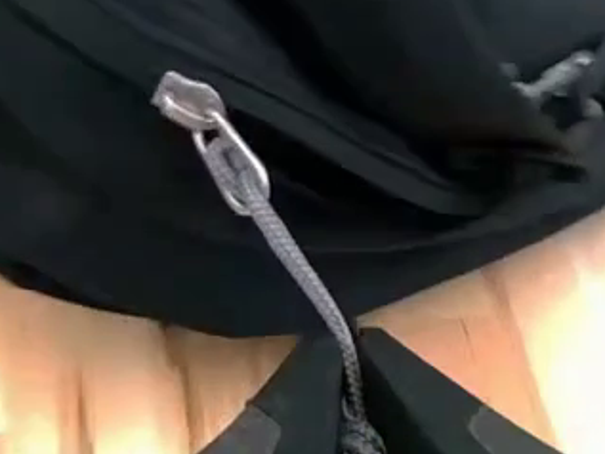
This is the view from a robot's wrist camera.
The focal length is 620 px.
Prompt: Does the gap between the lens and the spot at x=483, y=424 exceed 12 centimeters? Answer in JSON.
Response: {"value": false}

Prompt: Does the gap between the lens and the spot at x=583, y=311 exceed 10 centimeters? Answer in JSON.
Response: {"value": true}

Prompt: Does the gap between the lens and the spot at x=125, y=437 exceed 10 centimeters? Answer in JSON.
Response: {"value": true}

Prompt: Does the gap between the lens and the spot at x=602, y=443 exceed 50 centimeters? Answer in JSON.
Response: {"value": false}

